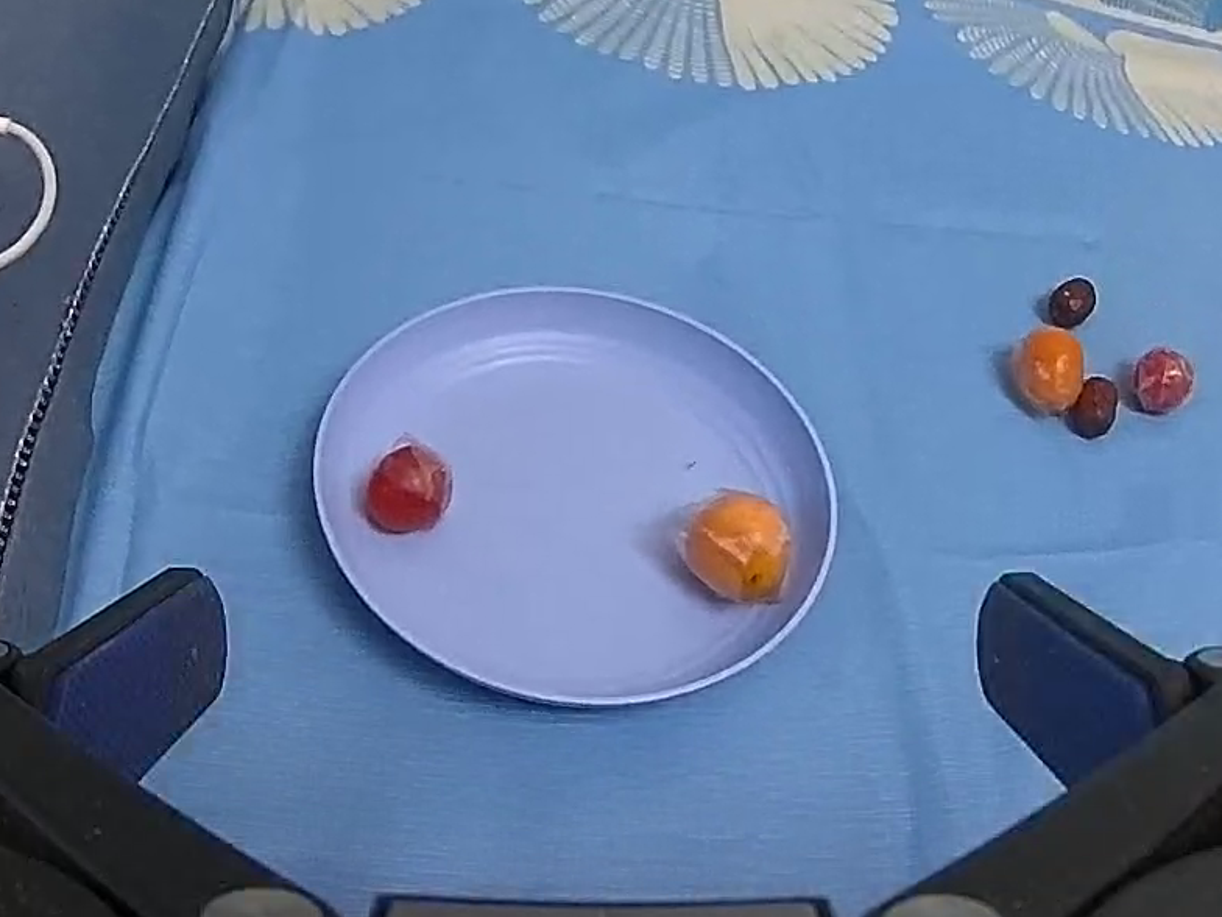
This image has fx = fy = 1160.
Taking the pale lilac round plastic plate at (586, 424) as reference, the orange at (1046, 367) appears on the right side in the photo.
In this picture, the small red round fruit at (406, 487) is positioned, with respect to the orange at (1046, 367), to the left.
